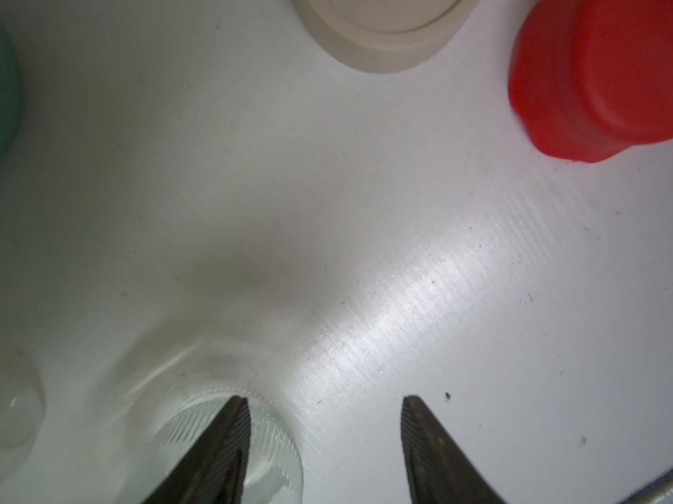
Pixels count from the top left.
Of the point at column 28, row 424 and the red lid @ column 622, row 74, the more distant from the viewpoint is the point at column 28, row 424.
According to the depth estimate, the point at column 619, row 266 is 6 in from the camera.
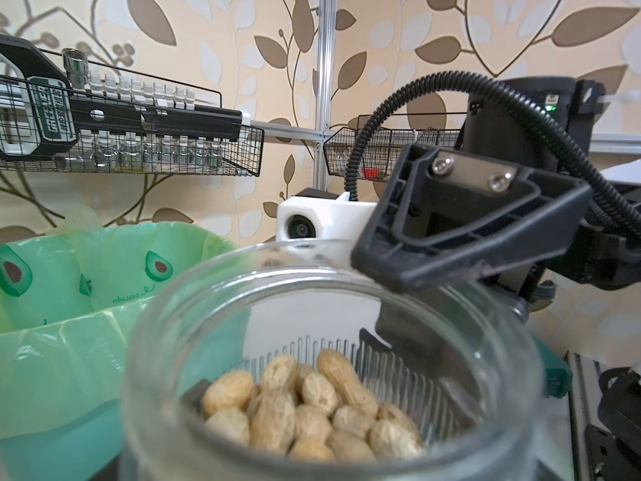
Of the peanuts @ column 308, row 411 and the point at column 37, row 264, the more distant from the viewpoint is the point at column 37, row 264.
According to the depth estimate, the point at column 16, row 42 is 11 in from the camera.
